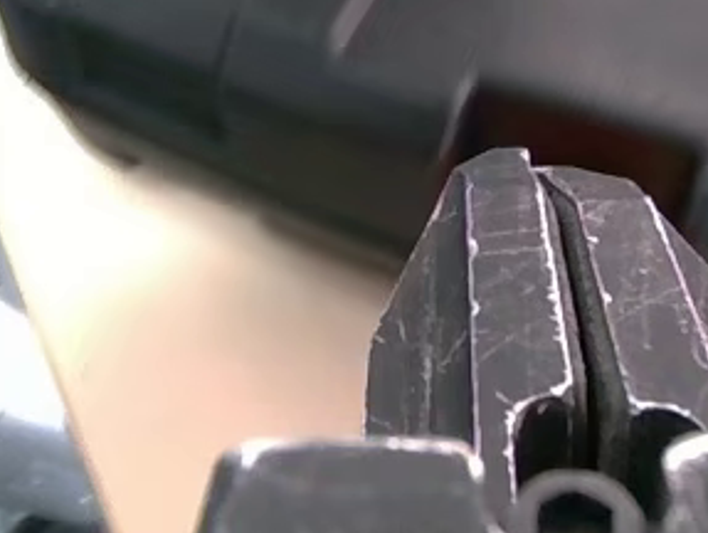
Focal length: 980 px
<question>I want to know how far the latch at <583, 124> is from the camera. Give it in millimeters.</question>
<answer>about 137 mm</answer>
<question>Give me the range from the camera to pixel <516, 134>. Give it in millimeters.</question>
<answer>about 149 mm</answer>
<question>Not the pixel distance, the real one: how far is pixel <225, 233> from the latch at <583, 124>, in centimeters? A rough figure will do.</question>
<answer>about 10 cm</answer>
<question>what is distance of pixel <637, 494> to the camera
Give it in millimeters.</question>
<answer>about 64 mm</answer>
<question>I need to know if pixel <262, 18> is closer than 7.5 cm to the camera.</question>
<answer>no</answer>
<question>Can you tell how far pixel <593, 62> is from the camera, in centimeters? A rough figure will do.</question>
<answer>about 14 cm</answer>
